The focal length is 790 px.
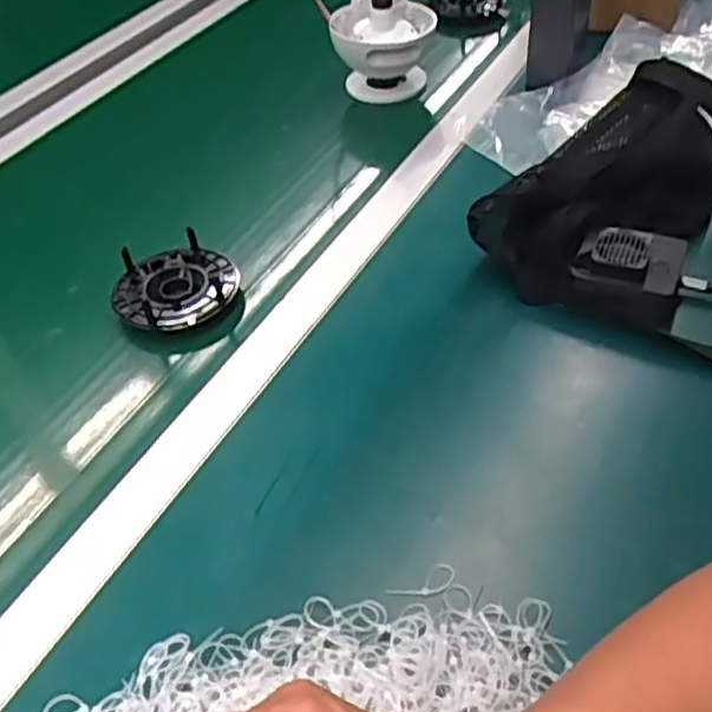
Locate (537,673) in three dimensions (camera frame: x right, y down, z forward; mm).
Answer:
(95, 165, 414)

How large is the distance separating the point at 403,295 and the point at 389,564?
23.9 centimetres

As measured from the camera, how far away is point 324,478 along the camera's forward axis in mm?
511

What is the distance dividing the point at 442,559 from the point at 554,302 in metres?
0.23

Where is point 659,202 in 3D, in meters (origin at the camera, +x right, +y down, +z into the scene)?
(0.241, -0.122, 0.623)

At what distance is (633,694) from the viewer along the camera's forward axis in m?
0.30

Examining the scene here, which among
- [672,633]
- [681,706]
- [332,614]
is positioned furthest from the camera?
[332,614]

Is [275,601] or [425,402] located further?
[425,402]

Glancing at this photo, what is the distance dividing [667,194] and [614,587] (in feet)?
1.07

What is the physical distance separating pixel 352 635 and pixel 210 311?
11.01 inches

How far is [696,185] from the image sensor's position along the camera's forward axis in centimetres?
63.0

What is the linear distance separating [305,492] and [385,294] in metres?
0.20

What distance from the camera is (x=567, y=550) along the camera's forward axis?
0.47 m

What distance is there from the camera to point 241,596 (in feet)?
1.51

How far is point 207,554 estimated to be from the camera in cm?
48.0

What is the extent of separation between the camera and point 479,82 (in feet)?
2.68

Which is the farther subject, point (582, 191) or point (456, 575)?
point (582, 191)

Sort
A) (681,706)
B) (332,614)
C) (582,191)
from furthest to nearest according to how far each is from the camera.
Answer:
(582,191) → (332,614) → (681,706)

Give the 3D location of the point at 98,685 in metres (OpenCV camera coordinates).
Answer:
(-0.138, 0.176, 0.429)

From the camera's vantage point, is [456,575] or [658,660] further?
[456,575]

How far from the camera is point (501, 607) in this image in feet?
1.46

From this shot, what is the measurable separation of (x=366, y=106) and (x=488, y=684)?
2.026ft

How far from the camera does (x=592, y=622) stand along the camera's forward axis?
43.6 centimetres
